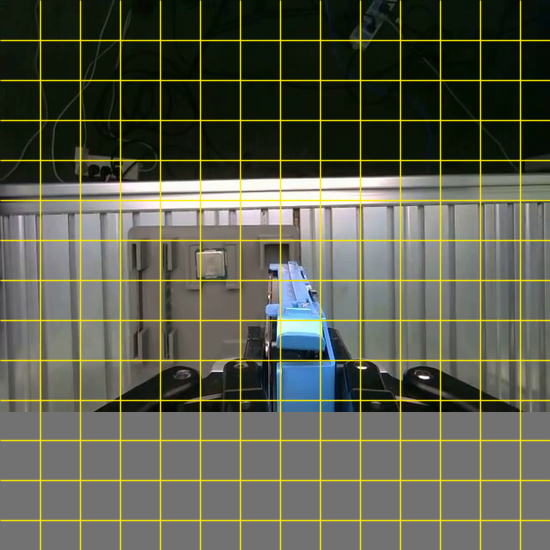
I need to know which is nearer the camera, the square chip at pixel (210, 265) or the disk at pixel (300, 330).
the disk
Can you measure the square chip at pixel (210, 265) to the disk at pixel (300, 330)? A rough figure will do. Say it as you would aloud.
twenty-nine centimetres
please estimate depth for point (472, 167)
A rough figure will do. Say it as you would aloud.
one hundred twenty-seven centimetres
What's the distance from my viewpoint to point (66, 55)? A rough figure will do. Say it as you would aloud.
one hundred twenty-four centimetres
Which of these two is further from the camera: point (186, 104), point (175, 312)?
point (186, 104)
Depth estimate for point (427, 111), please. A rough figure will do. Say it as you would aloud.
one hundred twenty-six centimetres
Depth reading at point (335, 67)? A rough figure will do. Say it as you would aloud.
one hundred twenty-four centimetres
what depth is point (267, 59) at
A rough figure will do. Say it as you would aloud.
one hundred twenty-four centimetres
